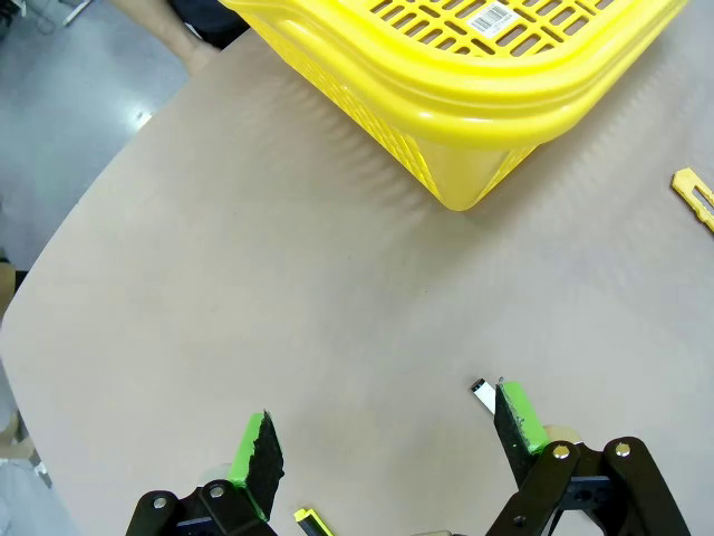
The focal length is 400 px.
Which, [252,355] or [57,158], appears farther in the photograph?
[57,158]

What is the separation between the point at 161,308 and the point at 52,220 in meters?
1.767

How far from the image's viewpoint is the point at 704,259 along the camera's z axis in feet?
0.677

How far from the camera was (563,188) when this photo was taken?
0.235 meters

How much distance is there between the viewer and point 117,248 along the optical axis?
11.72 inches

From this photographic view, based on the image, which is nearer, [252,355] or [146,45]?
[252,355]

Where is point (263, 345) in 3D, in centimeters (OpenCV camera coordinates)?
(-6.1, 4.9, 25.9)

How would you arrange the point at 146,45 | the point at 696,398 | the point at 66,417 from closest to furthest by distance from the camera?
1. the point at 696,398
2. the point at 66,417
3. the point at 146,45

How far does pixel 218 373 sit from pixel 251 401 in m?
0.031

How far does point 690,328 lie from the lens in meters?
0.204

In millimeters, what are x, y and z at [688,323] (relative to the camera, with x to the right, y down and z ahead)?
(223, 35, 204)

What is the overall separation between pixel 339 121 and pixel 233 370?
0.614ft

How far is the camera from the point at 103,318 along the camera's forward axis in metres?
0.292

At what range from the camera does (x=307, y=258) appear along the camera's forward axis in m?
0.262

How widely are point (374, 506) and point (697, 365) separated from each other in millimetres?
239

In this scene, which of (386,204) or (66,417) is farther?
(66,417)

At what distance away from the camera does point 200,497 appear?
84mm

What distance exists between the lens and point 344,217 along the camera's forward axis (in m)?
0.261

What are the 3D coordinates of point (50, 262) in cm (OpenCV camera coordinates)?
(-29.9, -0.8, 31.6)

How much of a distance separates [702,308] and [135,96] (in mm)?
1953

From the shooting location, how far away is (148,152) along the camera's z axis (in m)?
0.305

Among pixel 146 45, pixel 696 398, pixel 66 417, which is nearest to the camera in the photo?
pixel 696 398

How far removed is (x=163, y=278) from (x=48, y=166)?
1982 millimetres
